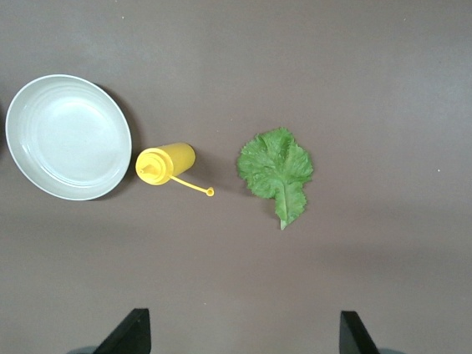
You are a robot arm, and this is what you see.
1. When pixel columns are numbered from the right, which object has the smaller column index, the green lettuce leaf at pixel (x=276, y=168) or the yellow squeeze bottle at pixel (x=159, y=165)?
the green lettuce leaf
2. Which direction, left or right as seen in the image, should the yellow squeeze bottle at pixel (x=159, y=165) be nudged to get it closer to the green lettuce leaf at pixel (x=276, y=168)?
right
